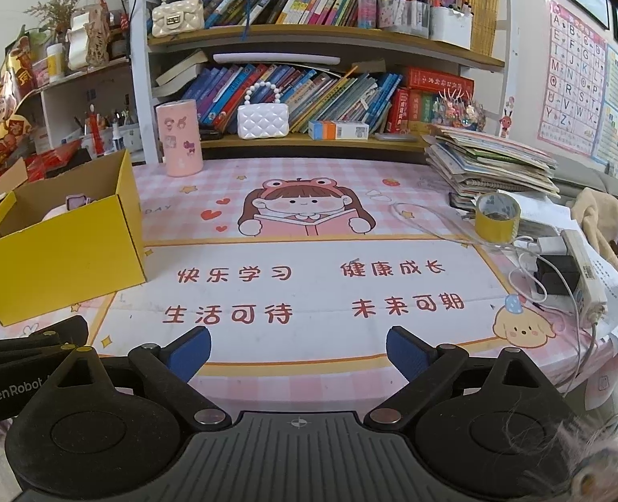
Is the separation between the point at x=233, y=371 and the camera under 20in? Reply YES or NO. YES.
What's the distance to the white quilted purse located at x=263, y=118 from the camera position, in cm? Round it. Around 66cm.
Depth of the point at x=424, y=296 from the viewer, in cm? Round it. Around 32cm.
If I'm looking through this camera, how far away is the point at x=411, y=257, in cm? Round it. Around 38cm.
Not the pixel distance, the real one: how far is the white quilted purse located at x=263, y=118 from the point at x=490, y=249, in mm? Around 559mm.
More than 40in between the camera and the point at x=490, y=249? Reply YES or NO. NO.
